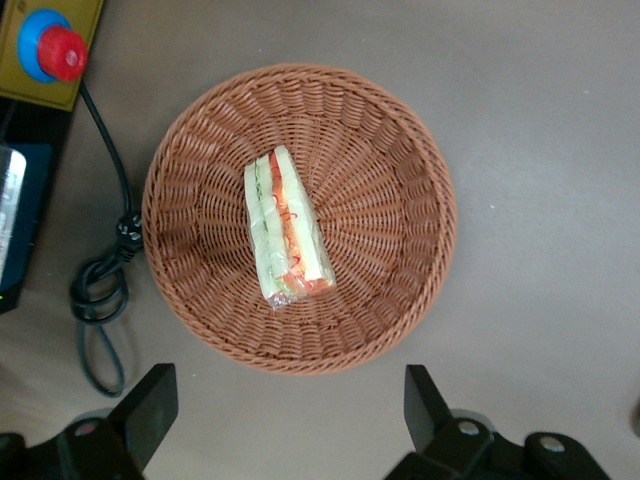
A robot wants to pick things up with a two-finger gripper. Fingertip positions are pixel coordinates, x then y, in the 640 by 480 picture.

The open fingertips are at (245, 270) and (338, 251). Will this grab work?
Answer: Yes

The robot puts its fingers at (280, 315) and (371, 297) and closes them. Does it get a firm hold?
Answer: No

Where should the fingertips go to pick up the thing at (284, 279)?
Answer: [[252, 265], [328, 245]]

